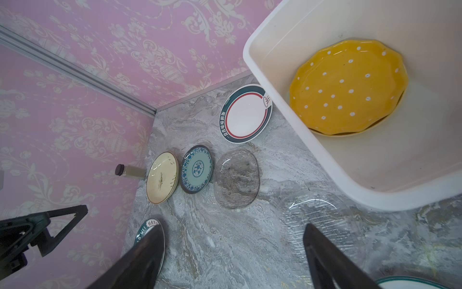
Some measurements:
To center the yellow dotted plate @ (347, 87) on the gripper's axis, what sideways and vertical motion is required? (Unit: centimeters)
Right 23.4 cm and up 3.1 cm.
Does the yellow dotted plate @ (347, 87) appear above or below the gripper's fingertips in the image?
Above.
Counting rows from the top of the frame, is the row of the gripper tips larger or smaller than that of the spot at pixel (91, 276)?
Smaller.
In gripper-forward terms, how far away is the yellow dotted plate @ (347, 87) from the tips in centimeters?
Approx. 27.2 cm.
